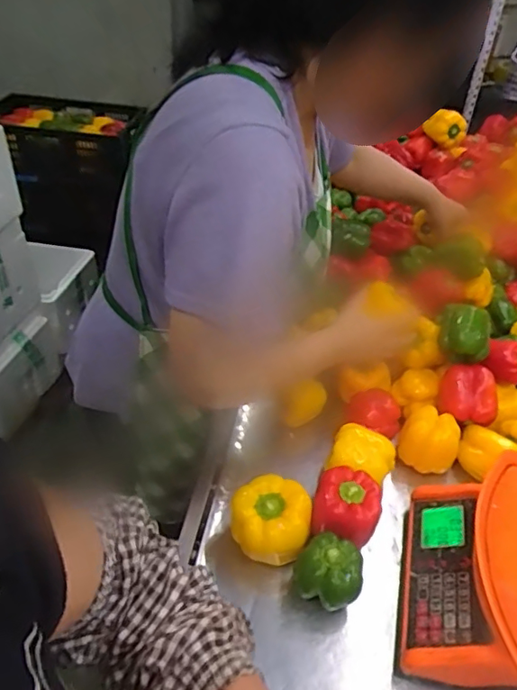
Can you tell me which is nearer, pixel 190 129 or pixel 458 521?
pixel 190 129

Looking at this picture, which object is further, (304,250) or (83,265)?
(83,265)

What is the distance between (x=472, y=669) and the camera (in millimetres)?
540

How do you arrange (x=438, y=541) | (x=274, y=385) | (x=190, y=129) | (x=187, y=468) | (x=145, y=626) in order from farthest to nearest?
(x=187, y=468) > (x=274, y=385) > (x=438, y=541) > (x=190, y=129) > (x=145, y=626)

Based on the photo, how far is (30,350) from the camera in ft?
6.108

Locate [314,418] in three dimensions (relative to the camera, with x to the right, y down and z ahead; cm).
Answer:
(9.2, 12.0, 86.8)

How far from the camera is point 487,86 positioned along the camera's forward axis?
6.050ft

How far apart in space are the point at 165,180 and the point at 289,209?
0.157 metres

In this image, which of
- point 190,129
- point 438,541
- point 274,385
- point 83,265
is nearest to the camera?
point 190,129

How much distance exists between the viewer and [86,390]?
0.932 m

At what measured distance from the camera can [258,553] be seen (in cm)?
65.8

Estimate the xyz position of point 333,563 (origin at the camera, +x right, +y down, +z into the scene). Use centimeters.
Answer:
(8.7, 25.4, 61.8)

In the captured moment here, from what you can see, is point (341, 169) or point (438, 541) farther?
point (341, 169)

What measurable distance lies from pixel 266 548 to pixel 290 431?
9.93 inches

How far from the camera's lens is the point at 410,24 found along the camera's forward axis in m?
0.586

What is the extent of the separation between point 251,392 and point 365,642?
1.235 ft

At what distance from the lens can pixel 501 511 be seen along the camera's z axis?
0.629m

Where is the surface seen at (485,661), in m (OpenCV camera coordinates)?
(0.227, 0.315, 0.529)

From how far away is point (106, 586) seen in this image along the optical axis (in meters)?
0.350

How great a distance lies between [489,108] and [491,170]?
552mm

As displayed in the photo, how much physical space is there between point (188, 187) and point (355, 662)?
56.5 centimetres

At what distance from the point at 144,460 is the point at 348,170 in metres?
0.670

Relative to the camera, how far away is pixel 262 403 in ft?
2.808
